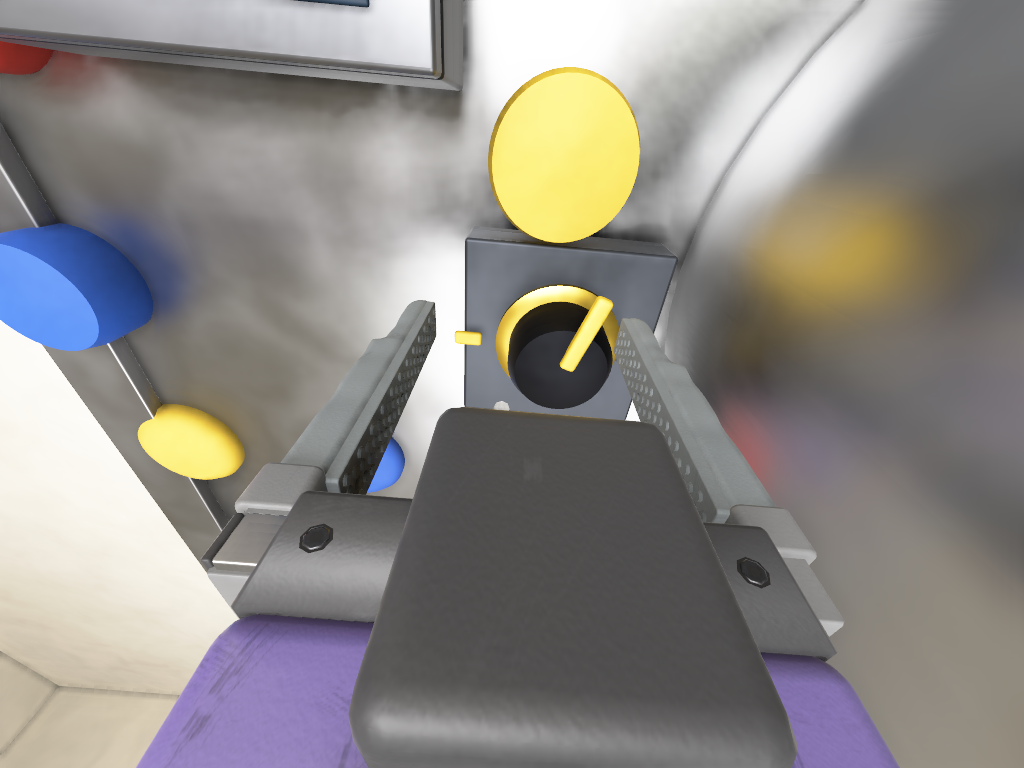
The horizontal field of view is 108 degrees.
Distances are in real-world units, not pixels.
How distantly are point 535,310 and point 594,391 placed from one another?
5.3 centimetres

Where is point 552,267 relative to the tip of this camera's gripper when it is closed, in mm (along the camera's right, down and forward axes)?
(14, -35, 28)

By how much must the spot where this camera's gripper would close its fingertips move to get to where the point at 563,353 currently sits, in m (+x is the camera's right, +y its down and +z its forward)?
(0.019, 0.010, 0.018)

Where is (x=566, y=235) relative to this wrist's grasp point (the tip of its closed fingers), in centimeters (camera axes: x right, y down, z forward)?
(2.0, -4.6, 1.4)

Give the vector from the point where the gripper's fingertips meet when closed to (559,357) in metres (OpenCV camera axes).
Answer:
(0.017, 0.012, 0.019)

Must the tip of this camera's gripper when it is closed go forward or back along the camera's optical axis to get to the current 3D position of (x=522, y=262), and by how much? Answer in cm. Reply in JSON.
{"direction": "forward", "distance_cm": 2.8}

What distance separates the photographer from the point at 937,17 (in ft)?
0.384

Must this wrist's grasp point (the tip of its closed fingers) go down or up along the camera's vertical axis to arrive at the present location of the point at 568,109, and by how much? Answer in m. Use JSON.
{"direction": "up", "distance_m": 0.086}

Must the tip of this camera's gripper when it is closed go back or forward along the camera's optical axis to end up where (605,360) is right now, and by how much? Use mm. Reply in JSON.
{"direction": "forward", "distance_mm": 22}

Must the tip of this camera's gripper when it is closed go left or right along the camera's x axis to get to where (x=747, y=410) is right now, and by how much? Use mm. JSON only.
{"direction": "right", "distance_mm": 89}

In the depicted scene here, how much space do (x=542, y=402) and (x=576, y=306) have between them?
5.4 centimetres

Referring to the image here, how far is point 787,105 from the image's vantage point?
0.547ft

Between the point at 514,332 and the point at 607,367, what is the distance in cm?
5.3

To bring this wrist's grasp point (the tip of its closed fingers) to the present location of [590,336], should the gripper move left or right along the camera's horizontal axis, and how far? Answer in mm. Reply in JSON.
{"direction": "right", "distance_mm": 30}

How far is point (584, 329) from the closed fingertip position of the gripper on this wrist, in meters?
0.028

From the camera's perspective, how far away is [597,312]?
0.168m

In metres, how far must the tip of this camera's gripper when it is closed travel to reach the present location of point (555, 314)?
0.027

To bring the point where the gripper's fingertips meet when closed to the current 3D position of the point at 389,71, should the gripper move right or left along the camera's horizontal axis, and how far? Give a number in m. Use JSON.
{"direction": "left", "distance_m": 0.049}

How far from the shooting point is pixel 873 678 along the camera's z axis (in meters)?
0.099

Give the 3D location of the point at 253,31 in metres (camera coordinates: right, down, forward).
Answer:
(-0.084, -0.115, 0.122)
